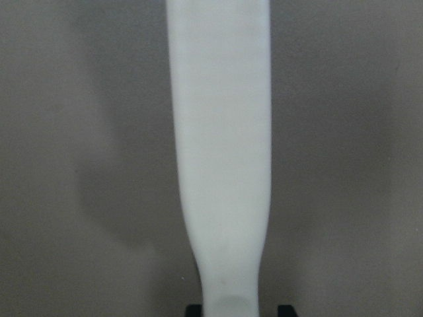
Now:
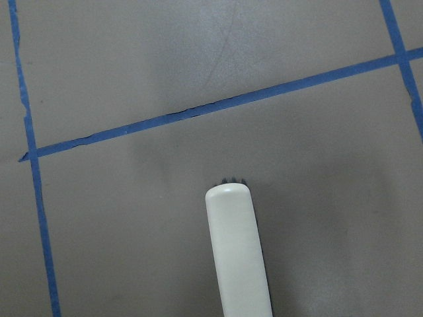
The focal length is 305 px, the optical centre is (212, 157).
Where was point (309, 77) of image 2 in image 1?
out of view
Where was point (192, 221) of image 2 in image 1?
[133, 19]
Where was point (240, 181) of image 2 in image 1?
out of view
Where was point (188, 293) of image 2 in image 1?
[116, 146]
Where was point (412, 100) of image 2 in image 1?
out of view
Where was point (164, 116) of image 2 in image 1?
out of view
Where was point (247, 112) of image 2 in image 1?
out of view
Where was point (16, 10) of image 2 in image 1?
out of view
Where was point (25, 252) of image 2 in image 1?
out of view
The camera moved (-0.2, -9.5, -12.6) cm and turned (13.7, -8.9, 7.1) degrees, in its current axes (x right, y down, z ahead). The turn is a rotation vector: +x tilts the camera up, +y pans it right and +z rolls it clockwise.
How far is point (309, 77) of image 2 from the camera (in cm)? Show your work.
Match in image 1: out of view, so can't triangulate
Depth ≈ 30.7 cm
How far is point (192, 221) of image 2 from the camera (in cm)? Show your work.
Match in image 1: (133, 19)
Lens distortion: small
Corrected for the turn = (133, 19) rotated by (-13.7, 8.9, -7.1) degrees = (175, 109)
Disparity in y = 109 − 221 = -112 px
Pixels from centre = 109 − 157 = -48 px
Depth = (focal length × move down − pixels from centre × move ahead) / disparity = (305 × (-9.5) − (-48) × (-12.6)) / (-112) = (-2897.5 − 604.8) / (-112) = -3502.3 / (-112) = 31.3 cm
